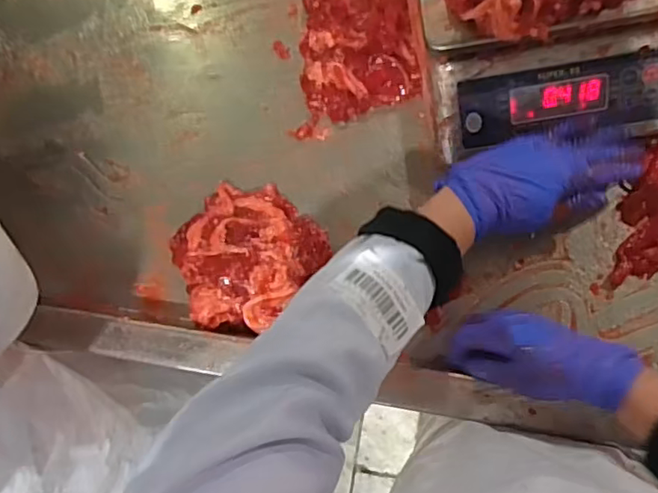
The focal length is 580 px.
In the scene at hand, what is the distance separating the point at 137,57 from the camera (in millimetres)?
670

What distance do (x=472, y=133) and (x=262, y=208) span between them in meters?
0.214

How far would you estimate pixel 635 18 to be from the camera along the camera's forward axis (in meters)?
0.445

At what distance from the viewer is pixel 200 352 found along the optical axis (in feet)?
1.837

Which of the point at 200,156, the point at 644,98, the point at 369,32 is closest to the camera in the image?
the point at 644,98

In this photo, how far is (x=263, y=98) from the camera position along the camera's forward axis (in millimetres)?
629

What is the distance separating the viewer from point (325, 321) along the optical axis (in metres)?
0.354

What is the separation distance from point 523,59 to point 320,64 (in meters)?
0.203

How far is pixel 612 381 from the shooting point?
1.271 ft

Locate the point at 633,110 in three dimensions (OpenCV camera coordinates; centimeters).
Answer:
(27.2, -12.0, 49.1)

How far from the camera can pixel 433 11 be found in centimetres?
48.3

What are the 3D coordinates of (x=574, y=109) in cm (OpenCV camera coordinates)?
(22.0, -12.1, 49.9)

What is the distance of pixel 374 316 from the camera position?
1.222ft

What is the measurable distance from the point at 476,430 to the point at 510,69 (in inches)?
12.24

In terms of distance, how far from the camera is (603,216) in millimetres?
526

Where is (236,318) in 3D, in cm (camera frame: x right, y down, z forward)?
(-8.5, 7.2, 56.9)

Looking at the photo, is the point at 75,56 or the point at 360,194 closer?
the point at 360,194

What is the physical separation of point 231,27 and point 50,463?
464mm

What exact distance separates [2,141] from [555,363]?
60.4 centimetres

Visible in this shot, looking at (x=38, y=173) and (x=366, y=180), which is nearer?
(x=366, y=180)

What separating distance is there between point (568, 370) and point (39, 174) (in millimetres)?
569

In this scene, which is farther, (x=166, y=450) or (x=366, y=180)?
(x=366, y=180)

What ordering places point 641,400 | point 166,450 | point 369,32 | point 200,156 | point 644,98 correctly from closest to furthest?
point 166,450, point 641,400, point 644,98, point 369,32, point 200,156
